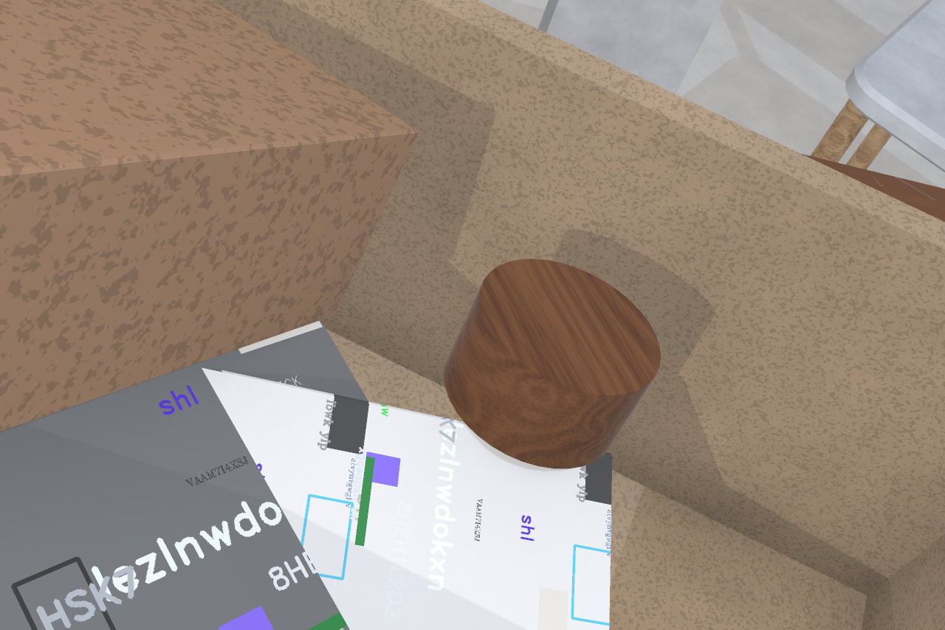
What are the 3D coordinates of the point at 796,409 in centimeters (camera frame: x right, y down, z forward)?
(11.2, 3.3, 39.7)

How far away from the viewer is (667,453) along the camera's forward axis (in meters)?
0.439

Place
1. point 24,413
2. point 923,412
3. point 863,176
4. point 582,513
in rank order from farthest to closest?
point 863,176, point 923,412, point 582,513, point 24,413

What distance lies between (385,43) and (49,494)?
17.2cm

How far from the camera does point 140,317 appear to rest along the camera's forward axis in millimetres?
240

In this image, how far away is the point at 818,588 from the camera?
0.450m

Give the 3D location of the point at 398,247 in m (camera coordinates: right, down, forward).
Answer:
(-0.027, -0.024, 0.416)

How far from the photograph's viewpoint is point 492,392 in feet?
0.991

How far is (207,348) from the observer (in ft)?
0.894

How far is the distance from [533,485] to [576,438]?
0.019 m

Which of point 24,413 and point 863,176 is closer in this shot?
point 24,413

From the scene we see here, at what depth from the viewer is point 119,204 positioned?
21.2 cm

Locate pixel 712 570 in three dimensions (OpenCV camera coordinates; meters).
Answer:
(0.093, 0.099, 0.443)

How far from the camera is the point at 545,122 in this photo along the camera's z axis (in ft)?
1.154

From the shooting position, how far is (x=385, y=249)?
0.419 meters

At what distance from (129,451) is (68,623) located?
43mm

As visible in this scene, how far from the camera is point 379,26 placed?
35.0cm

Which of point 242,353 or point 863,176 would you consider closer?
point 242,353

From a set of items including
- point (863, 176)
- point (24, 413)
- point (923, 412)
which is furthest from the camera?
point (863, 176)

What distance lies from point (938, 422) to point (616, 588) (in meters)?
0.130

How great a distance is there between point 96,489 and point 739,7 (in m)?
1.912

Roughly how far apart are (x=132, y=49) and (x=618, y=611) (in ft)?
0.882
